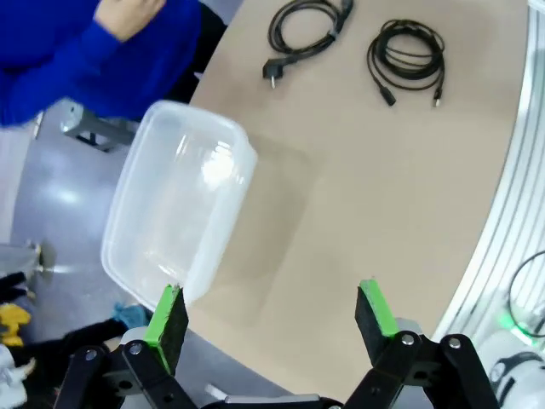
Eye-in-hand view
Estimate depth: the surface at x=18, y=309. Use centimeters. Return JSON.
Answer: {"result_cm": 223.0}
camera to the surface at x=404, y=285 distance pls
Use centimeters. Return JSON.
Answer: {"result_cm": 45.1}
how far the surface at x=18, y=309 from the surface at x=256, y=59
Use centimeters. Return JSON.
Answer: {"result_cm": 329.2}
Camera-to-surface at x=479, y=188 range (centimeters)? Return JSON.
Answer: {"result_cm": 41.6}
